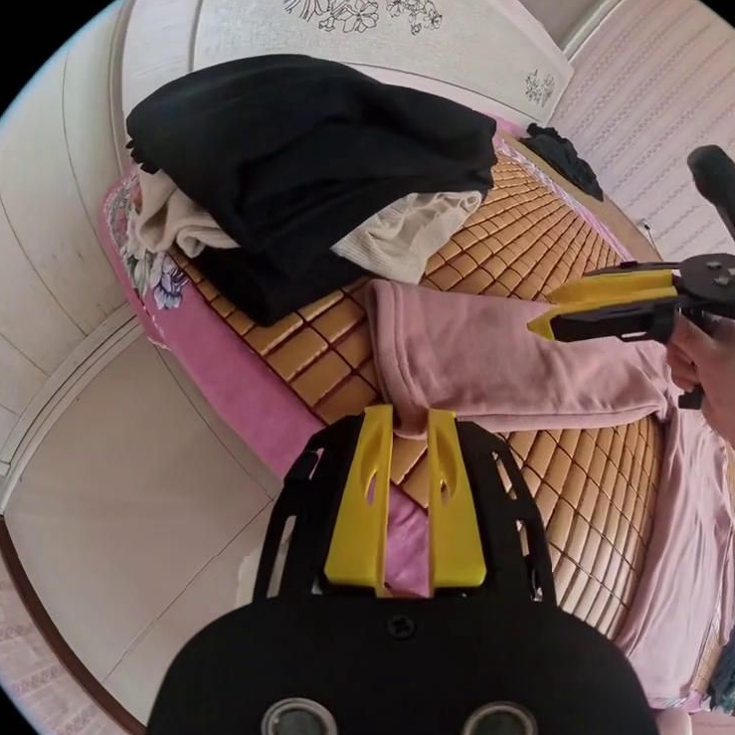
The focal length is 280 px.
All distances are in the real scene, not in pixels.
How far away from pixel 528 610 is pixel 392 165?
18.2 cm

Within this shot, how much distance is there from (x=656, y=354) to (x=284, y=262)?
1.683ft

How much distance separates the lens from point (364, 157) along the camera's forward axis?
0.382ft

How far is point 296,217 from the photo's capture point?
0.422 ft

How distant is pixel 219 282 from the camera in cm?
18.7

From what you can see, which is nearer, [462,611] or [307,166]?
[462,611]

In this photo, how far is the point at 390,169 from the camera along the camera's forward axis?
0.425ft

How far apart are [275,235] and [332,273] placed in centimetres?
7.1

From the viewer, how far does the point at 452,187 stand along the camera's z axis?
203 millimetres

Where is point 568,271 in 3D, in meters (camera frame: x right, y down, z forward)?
(0.292, -0.157, 0.338)

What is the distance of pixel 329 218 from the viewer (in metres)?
0.14

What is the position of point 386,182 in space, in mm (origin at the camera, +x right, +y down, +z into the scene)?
(7, -109, 146)

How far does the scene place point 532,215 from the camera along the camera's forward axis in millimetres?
397

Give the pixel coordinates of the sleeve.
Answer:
(488,362)

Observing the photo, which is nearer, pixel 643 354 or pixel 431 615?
pixel 431 615

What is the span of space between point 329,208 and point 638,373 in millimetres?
375

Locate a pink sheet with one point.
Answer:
(230,372)

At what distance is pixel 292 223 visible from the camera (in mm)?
129

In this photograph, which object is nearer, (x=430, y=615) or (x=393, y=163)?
(x=430, y=615)

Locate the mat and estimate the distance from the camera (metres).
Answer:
(518, 248), 0.312 metres
